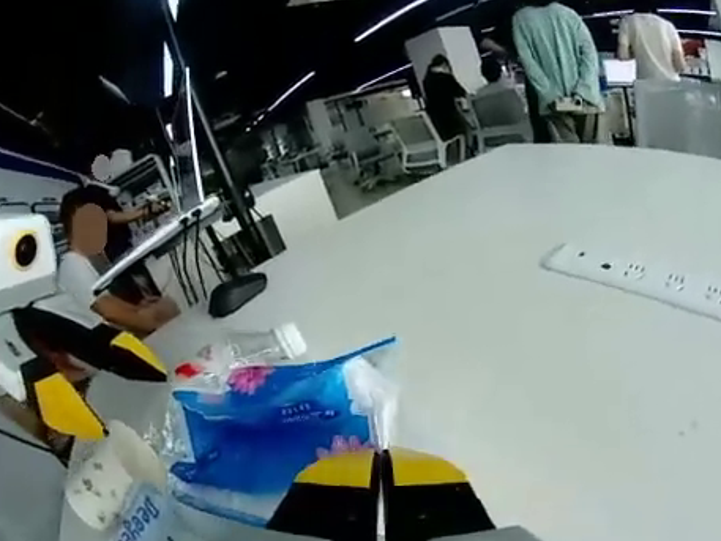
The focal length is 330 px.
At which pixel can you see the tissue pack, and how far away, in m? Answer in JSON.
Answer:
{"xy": [264, 418], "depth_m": 0.147}

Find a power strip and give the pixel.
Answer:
(679,297)

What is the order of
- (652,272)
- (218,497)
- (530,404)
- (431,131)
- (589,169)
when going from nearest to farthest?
(218,497)
(530,404)
(652,272)
(589,169)
(431,131)

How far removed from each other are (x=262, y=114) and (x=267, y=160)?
2.548ft

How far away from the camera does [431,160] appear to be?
2799 mm

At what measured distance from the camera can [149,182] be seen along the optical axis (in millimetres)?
4039

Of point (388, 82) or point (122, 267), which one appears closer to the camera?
point (122, 267)

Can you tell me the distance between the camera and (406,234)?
0.478 meters

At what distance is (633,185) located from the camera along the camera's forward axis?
377 millimetres

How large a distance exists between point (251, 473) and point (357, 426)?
0.201ft

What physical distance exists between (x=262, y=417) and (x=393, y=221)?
1.468 ft

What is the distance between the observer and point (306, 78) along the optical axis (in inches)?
187.85

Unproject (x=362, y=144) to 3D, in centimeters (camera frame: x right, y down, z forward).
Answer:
(1.3, -190.0, 474.7)

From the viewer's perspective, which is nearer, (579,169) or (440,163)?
(579,169)

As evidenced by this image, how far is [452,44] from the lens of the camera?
4.247 m

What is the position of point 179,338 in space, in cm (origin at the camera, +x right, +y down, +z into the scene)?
(-27.7, 9.7, 44.4)

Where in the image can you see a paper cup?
(108,485)

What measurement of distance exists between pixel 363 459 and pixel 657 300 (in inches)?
10.08

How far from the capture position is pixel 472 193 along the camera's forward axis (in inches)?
21.92

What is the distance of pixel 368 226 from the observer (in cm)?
57.6
